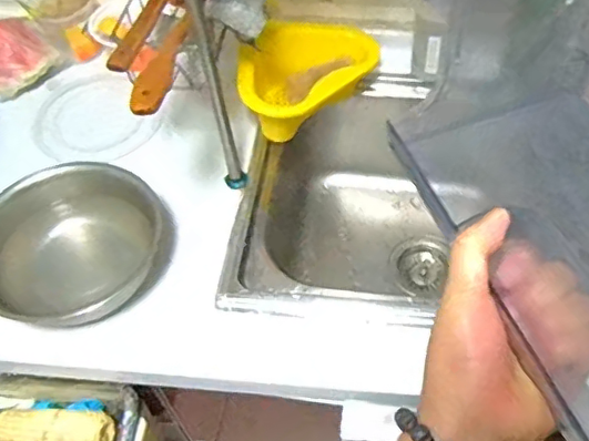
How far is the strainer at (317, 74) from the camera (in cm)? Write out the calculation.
Opposite edges: (261, 132), (378, 42)
Physical size ≈ 20.8 cm
Apparent size = √((378 - 261)² + (132 - 42)²) = 148 px
Focal length ≈ 630 px
Depth = focal length · physical size / apparent size = 630 · 20.8 / 148 = 88.5 cm
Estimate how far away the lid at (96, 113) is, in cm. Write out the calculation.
Opposite edges: (34, 118), (161, 118)
Physical size ≈ 18.2 cm
Apparent size = 161 - 34 = 127 px
Depth = focal length · physical size / apparent size = 630 · 18.2 / 127 = 90.3 cm
